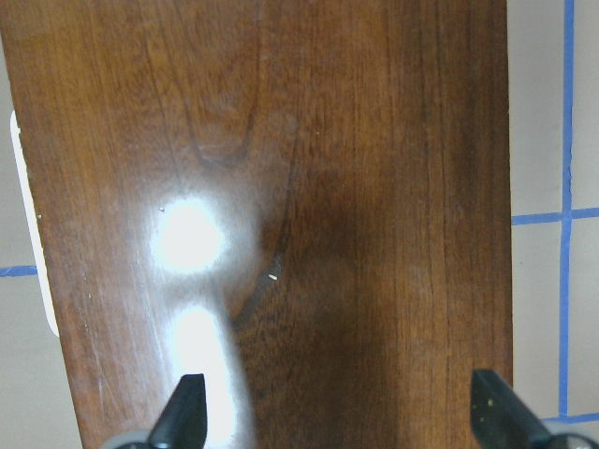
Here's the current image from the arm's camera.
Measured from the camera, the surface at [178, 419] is 4.6 in away.
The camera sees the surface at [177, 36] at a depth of 8.7 in.
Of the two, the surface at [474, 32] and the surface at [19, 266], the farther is the surface at [19, 266].
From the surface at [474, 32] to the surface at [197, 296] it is 8.0 in.
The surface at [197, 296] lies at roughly 9.7 in from the camera.
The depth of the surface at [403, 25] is 8.8 in.
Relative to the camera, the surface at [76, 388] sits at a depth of 10.1 in.
